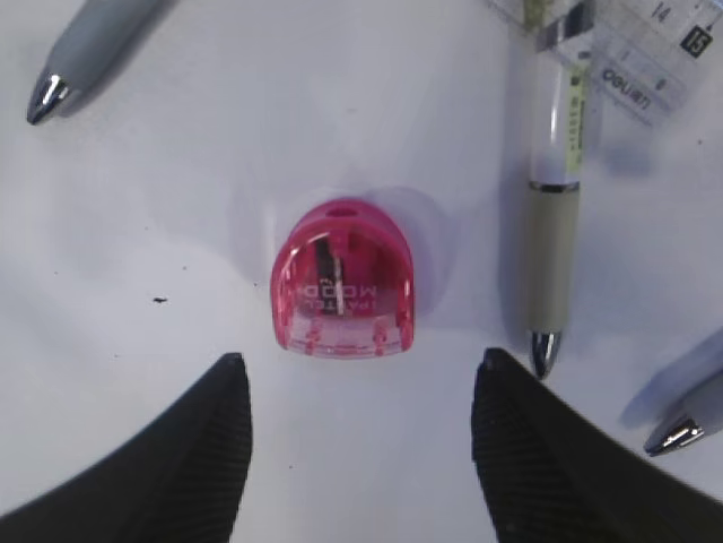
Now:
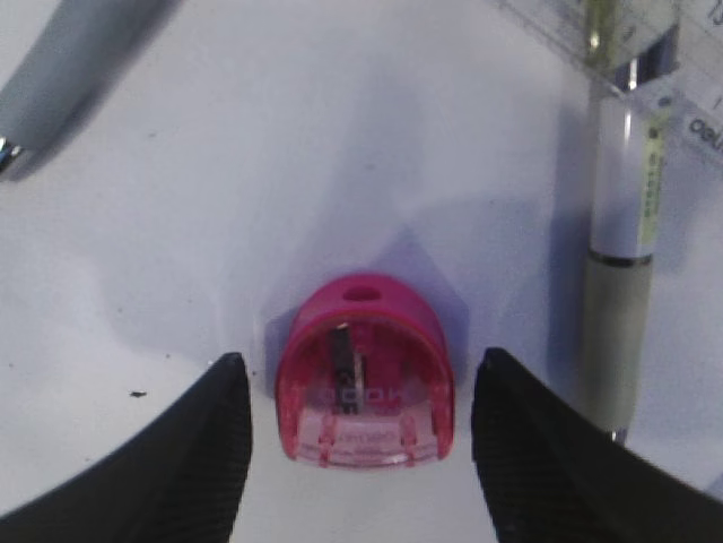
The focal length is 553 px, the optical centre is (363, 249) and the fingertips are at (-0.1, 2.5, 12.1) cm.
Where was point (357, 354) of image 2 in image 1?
[336, 259]
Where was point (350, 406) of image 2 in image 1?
[329, 301]
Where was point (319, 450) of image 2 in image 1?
[305, 343]
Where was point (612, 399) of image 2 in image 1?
[551, 304]
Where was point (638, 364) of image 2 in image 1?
[571, 273]
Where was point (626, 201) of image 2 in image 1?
[556, 138]
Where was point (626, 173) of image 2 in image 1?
[556, 115]
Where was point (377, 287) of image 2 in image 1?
[355, 208]
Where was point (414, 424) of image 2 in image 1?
[384, 326]
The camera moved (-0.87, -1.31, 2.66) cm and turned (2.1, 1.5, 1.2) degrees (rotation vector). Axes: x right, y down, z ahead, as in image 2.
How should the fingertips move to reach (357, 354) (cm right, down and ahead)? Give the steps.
Same point in image 1: (336, 259)
Lens distortion: small
With the camera's turn undone = (336, 259) rotated by (-2.1, -1.5, -1.2) degrees = (322, 280)
Disparity in y = 280 - 354 = -74 px
Pixels from centre = 280 - 249 = 31 px
Depth = (focal length * move down - pixels from centre * move ahead) / disparity = (553 * (-1.31) - 31 * 2.66) / (-74) = (-724.43 - 82.46) / (-74) = -806.89 / (-74) = 10.9 cm
Right of the camera = (x - centre x) * depth / focal length = (357 - 363) * 10.9 / 553 = -0.1 cm
Down from the camera = (y - centre y) * depth / focal length = (354 - 249) * 10.9 / 553 = 2.1 cm
Offset = (right, down, depth) - fingertips = (-0.1, 2.1, 10.9) - (-0.1, 2.5, 12.1) = (0.0, -0.4, -1.2) cm
Between the fingers? yes
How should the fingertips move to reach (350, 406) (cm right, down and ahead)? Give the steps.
Same point in image 1: (329, 301)
Lens distortion: small
With the camera's turn undone = (329, 301) rotated by (-2.1, -1.5, -1.2) degrees = (316, 323)
Disparity in y = 323 - 406 = -83 px
Pixels from centre = 323 - 249 = 74 px
Depth = (focal length * move down - pixels from centre * move ahead) / disparity = (553 * (-1.31) - 74 * 2.66) / (-83) = (-724.43 - 196.84) / (-83) = -921.27 / (-83) = 11.1 cm
Right of the camera = (x - centre x) * depth / focal length = (350 - 363) * 11.1 / 553 = -0.3 cm
Down from the camera = (y - centre y) * depth / focal length = (406 - 249) * 11.1 / 553 = 3.2 cm
Offset = (right, down, depth) - fingertips = (-0.3, 3.2, 11.1) - (-0.1, 2.5, 12.1) = (-0.2, 0.7, -1.0) cm
Between the fingers? yes
